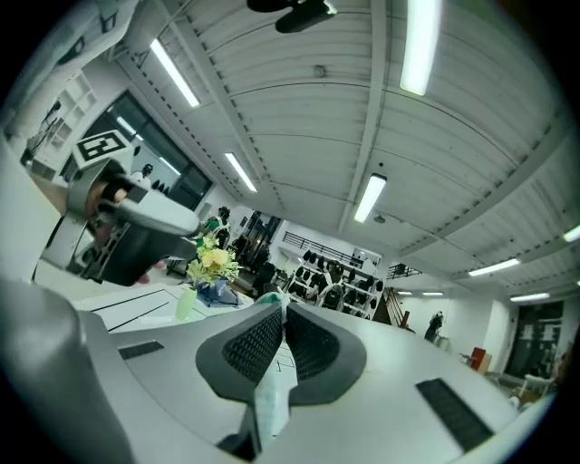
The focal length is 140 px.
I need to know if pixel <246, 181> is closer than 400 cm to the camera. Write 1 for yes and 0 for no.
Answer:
1
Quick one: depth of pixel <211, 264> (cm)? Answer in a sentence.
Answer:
Pixel <211, 264> is at a depth of 46.6 cm.
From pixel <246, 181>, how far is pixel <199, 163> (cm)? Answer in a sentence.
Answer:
The segment joining pixel <246, 181> and pixel <199, 163> has a length of 173.6 cm.
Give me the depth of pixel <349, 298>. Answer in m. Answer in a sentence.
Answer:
Seen from the camera, pixel <349, 298> lies at a depth of 2.703 m.
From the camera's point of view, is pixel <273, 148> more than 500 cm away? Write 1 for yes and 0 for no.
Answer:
0
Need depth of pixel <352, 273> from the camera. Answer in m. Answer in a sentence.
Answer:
Seen from the camera, pixel <352, 273> lies at a depth of 2.794 m.
